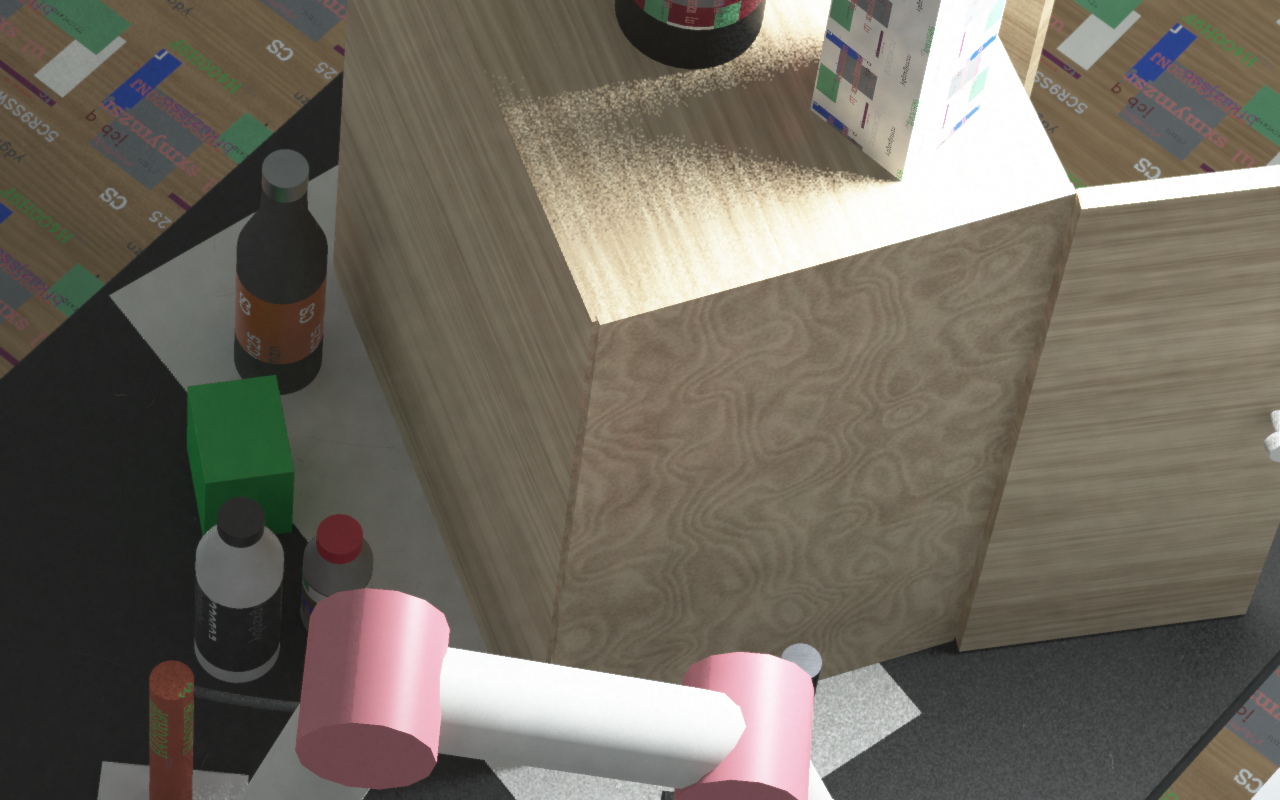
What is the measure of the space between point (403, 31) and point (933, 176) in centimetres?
37.6

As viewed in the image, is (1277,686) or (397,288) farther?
(1277,686)

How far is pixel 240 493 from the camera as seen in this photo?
3.426m

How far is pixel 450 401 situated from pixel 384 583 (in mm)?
174

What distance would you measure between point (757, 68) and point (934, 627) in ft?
1.788

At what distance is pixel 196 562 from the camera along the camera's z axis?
3333 millimetres

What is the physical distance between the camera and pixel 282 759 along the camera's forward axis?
285.1 centimetres

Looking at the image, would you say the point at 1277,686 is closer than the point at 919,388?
No

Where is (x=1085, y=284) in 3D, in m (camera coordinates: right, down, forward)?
(0.264, -0.068, 3.092)

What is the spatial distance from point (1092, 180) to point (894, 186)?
1819mm

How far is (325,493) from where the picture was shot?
3.501 m

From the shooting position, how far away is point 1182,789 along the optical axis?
4488mm

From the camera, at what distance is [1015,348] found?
315.8cm

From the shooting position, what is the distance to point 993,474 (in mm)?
3292

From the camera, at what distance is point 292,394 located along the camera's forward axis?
11.612 ft

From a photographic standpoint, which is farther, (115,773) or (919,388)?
(115,773)

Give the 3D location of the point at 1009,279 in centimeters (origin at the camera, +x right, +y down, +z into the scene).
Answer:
(21.8, -7.1, 308.1)
